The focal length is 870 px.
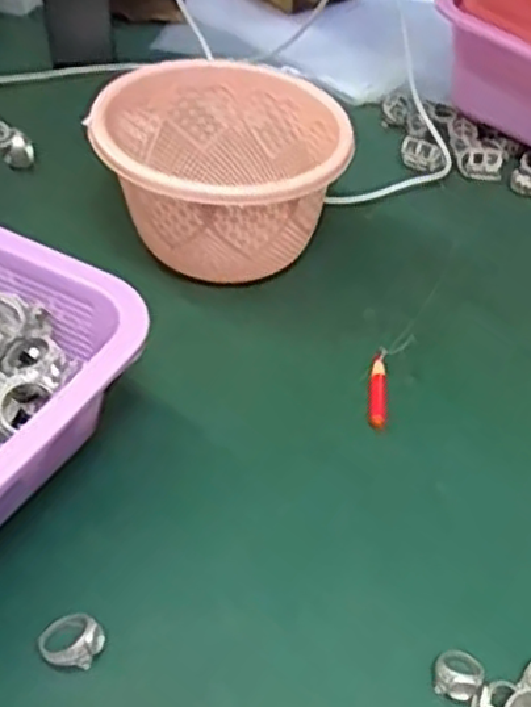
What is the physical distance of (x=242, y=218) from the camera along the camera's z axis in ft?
1.680

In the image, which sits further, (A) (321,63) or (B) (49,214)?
(A) (321,63)

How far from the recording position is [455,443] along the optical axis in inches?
18.75

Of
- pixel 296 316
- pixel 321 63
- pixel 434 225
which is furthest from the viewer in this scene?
pixel 321 63

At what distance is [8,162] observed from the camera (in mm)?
664

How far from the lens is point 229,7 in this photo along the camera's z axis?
883 mm

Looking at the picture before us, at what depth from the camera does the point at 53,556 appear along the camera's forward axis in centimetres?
40.3

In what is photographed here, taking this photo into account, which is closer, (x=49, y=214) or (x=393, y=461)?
(x=393, y=461)

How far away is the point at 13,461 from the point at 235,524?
0.115 meters

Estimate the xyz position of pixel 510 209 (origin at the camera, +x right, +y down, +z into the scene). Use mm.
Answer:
(186, -108, 656)

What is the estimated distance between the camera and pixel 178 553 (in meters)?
0.408

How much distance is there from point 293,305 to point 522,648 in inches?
10.38

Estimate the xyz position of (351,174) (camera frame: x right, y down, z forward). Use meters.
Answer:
(0.066, -0.133, 0.668)

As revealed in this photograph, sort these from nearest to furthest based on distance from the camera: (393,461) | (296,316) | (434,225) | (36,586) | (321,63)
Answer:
(36,586) → (393,461) → (296,316) → (434,225) → (321,63)

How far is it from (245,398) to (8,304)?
130 millimetres

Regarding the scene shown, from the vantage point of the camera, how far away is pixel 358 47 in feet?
2.714

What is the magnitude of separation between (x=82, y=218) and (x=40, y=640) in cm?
33.5

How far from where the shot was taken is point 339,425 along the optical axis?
0.477m

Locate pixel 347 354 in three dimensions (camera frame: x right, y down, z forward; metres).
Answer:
(0.050, 0.001, 0.521)

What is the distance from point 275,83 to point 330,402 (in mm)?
235

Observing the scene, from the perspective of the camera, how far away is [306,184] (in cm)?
51.7

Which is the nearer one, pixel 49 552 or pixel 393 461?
pixel 49 552

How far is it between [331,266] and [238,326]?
3.37 inches
